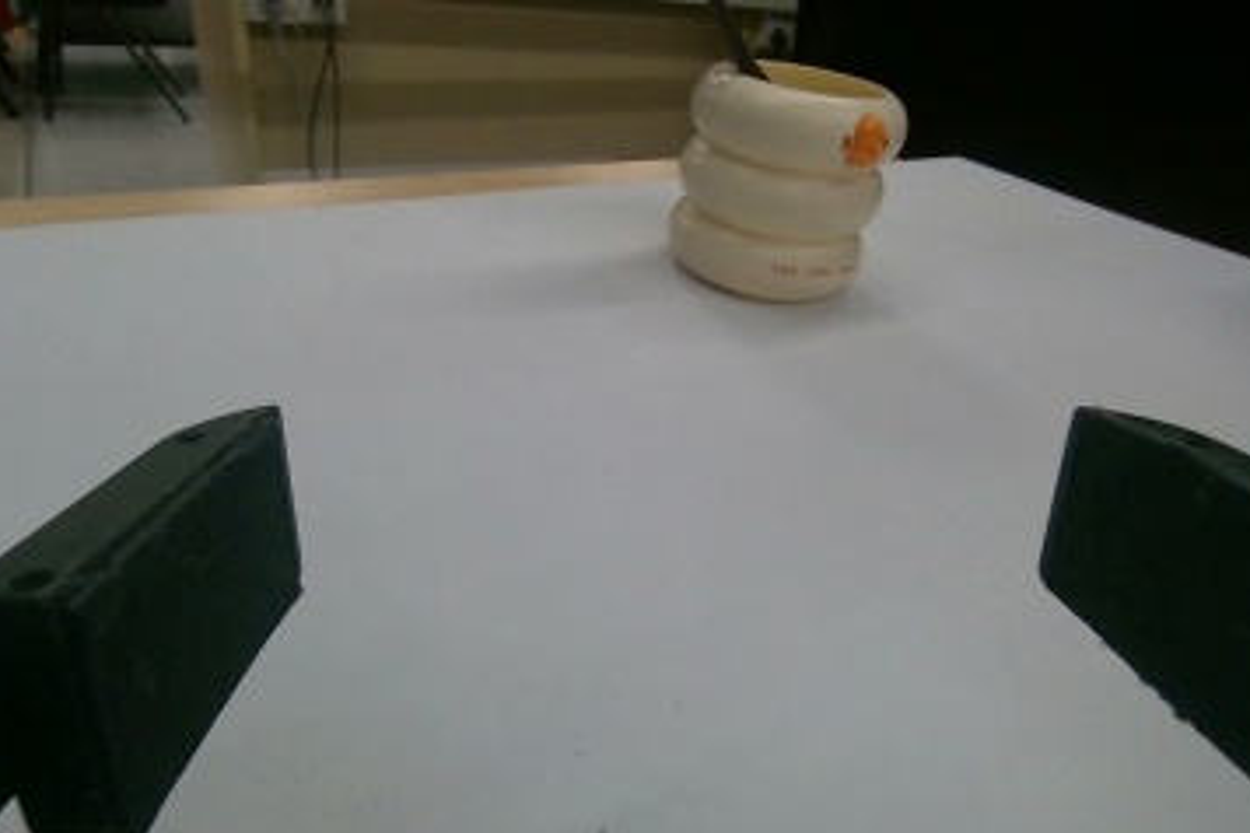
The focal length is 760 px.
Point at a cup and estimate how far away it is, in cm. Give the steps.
Position in the image: (803, 131)
Opposite edges: (680, 164), (880, 200)
Size in the image = √((880 - 680)² + (200 - 164)²) = 203 px
Real size ≈ 9.8 cm
Distance = focal length · real size / size in the image = 760 · 9.8 / 203 = 36.7 cm
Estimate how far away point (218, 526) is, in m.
0.075
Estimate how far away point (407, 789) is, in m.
0.156
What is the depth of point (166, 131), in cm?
264.2
